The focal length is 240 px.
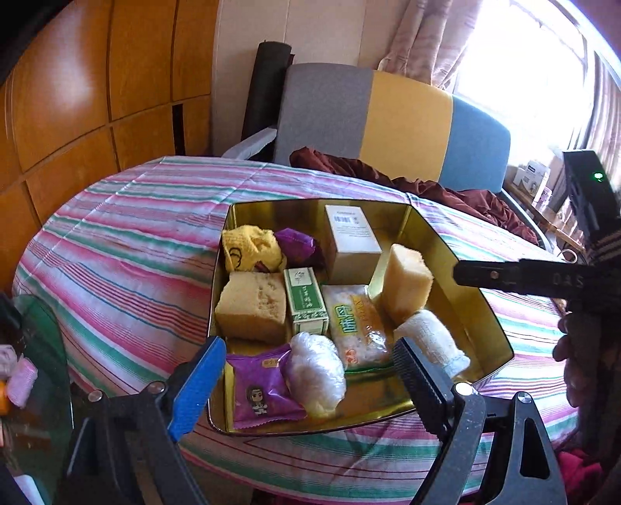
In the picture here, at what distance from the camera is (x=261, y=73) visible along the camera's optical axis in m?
0.83

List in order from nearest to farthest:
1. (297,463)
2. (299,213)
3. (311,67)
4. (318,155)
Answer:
(297,463) → (299,213) → (318,155) → (311,67)

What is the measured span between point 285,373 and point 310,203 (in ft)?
0.76

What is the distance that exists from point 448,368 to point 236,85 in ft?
4.94

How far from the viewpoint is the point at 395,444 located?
0.496 ft

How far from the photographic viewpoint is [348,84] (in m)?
0.78

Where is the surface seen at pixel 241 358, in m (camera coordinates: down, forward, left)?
(0.069, 0.175, 0.053)

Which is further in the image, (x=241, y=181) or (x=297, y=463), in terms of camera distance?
(x=241, y=181)

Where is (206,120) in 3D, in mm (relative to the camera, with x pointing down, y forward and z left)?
(-862, 1074, 588)

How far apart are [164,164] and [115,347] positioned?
0.56 metres

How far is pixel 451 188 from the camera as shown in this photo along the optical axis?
91.3cm

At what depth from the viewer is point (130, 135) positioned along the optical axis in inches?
23.97

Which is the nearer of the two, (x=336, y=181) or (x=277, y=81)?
(x=336, y=181)

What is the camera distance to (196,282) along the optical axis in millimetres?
262

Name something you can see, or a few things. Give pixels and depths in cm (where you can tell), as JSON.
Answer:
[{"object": "green box", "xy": [305, 301], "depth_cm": 21.4}, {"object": "snack packet", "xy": [355, 326], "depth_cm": 20.8}, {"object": "purple packet", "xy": [260, 392], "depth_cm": 15.2}, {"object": "sponge block", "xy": [252, 306], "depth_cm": 20.1}, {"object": "gold tin tray", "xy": [479, 322], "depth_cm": 21.7}, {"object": "glass side table", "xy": [35, 388]}]

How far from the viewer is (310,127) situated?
35.46 inches

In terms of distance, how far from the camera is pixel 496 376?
19.4 centimetres

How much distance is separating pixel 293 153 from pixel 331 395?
600 millimetres
